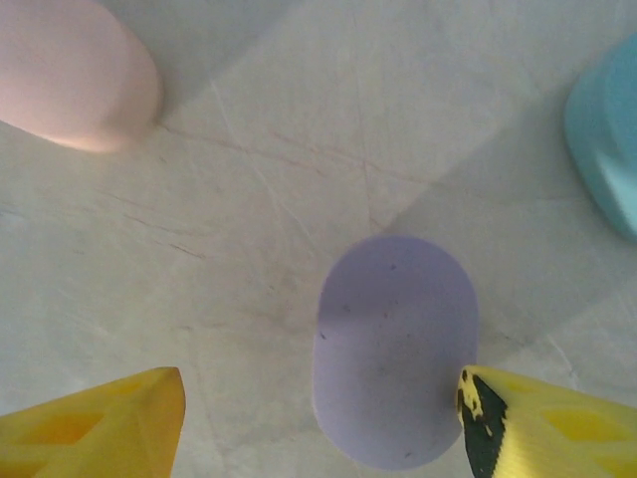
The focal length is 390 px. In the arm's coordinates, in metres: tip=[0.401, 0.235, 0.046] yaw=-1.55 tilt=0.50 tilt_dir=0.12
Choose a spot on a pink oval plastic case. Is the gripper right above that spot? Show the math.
Pink oval plastic case: at (71, 75)
Going straight down, the gripper lands at: (321, 381)
Gap right in the picture ~ -0.066 m
Gap up in the picture ~ 0.080 m
Picture right, in the arm's axes = (cos(yaw), sin(yaw)) = (cos(-1.55), sin(-1.55)) = (0.021, -1.000)
Picture up, in the arm's axes = (-sin(yaw), cos(yaw)) = (1.000, 0.021)
Move = gap right * picture right + gap up * picture up = -0.066 * (0.021, -1.000) + 0.080 * (1.000, 0.021) = (0.079, 0.068) m
New position = tip + move = (0.401, 0.235) + (0.079, 0.068) = (0.480, 0.303) m
Length of the move = sqrt(0.079**2 + 0.068**2) = 0.104 m
Lined up (within 0.02 m)? 0.104 >= 0.02, so no
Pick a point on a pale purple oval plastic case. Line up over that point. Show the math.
Pale purple oval plastic case: at (395, 352)
Going straight down, the gripper lands at: (321, 381)
Gap right in the picture ~ 0.018 m
Gap up in the picture ~ 0.008 m
Picture right, in the arm's axes = (cos(yaw), sin(yaw)) = (cos(-1.55), sin(-1.55)) = (0.021, -1.000)
Picture up, in the arm's axes = (-sin(yaw), cos(yaw)) = (1.000, 0.021)
Move = gap right * picture right + gap up * picture up = 0.018 * (0.021, -1.000) + 0.008 * (1.000, 0.021) = (0.008, -0.018) m
New position = tip + move = (0.401, 0.235) + (0.008, -0.018) = (0.409, 0.217) m
Length of the move = sqrt(0.008**2 + (-0.018)**2) = 0.01970 m
Lined up before moving (within 0.02 m)? 0.01970 < 0.02, so yes
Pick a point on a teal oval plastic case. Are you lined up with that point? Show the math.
Teal oval plastic case: at (609, 149)
Going straight down, the gripper lands at: (321, 381)
Gap right in the picture ~ 0.072 m
Gap up in the picture ~ 0.057 m
Picture right, in the arm's axes = (cos(yaw), sin(yaw)) = (cos(-1.55), sin(-1.55)) = (0.021, -1.000)
Picture up, in the arm's axes = (-sin(yaw), cos(yaw)) = (1.000, 0.021)
Move = gap right * picture right + gap up * picture up = 0.072 * (0.021, -1.000) + 0.057 * (1.000, 0.021) = (0.059, -0.071) m
New position = tip + move = (0.401, 0.235) + (0.059, -0.071) = (0.460, 0.164) m
Length of the move = sqrt(0.059**2 + (-0.071)**2) = 0.092 m
Lined up (within 0.02 m)? 0.092 >= 0.02, so no
